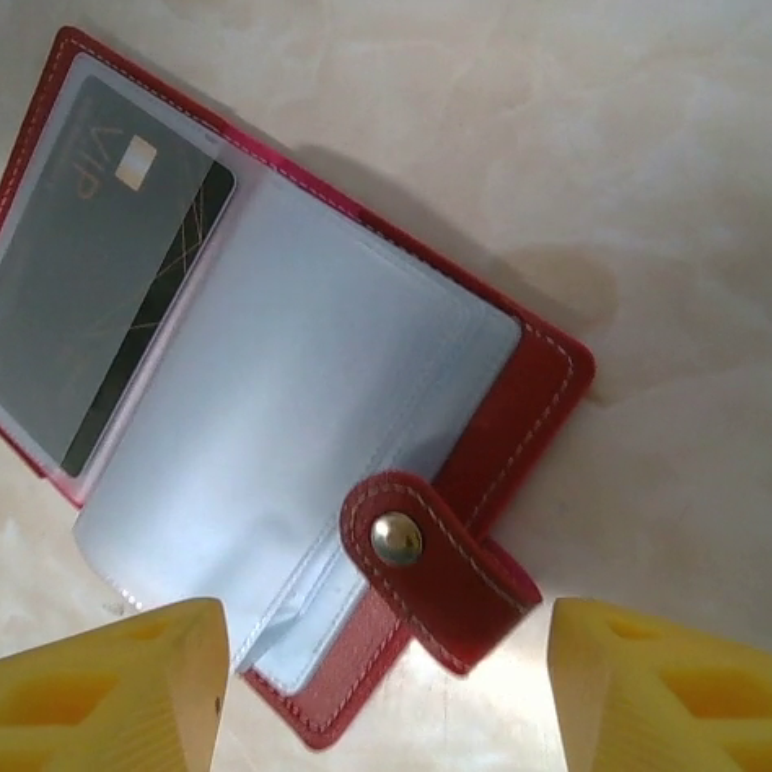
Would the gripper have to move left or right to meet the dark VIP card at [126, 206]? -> In the photo, the dark VIP card at [126, 206] is found to the left of the gripper.
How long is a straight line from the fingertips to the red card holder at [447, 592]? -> The red card holder at [447, 592] is located 21 mm from the end effector's fingertips.
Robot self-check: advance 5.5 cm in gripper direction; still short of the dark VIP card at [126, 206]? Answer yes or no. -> Yes.
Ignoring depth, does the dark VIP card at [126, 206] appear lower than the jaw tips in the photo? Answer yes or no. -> No.
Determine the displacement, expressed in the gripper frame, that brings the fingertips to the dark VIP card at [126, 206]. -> In the end effector's own frame, reaching the dark VIP card at [126, 206] takes a move of 62 mm left, 45 mm up and 88 mm forward.
